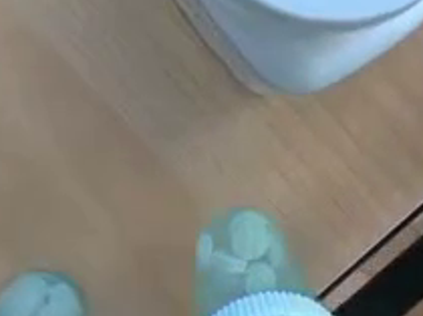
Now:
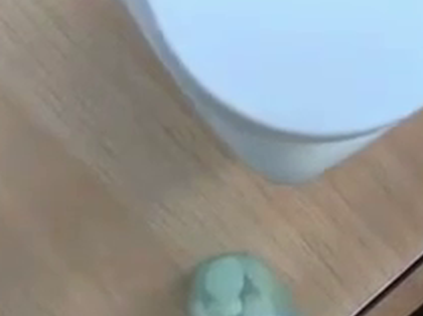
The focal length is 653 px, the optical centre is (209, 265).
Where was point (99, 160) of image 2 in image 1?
[122, 100]
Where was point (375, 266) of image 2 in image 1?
[383, 207]
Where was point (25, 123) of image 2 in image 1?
[52, 65]
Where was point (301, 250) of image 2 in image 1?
[312, 191]
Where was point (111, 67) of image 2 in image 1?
[134, 11]
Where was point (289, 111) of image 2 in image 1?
out of view
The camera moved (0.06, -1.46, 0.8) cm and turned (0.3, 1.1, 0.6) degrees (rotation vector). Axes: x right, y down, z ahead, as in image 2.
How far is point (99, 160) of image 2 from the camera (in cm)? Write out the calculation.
Match in image 1: (122, 100)
Lens distortion: small
Corrected for the turn = (122, 100) rotated by (-0.3, -1.1, -0.6) degrees = (108, 104)
Disparity in y = 104 − 160 = -56 px
Pixels from centre = 104 − 265 = -161 px
Depth = (focal length × move down − pixels from centre × move ahead) ÷ disparity = (653 × (-1.46) − (-161) × 0.8) ÷ (-56) = (-953.38 − (-128.8)) ÷ (-56) = -824.58 ÷ (-56) = 14.7 cm
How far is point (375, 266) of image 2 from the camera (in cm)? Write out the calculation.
Match in image 1: (383, 207)
Lens distortion: small
Corrected for the turn = (383, 207) rotated by (-0.3, -1.1, -0.6) degrees = (369, 209)
Disparity in y = 209 − 266 = -57 px
Pixels from centre = 209 − 265 = -56 px
Depth = (focal length × move down − pixels from centre × move ahead) ÷ disparity = (653 × (-1.46) − (-56) × 0.8) ÷ (-57) = (-953.38 − (-44.8)) ÷ (-57) = -908.58 ÷ (-57) = 15.9 cm
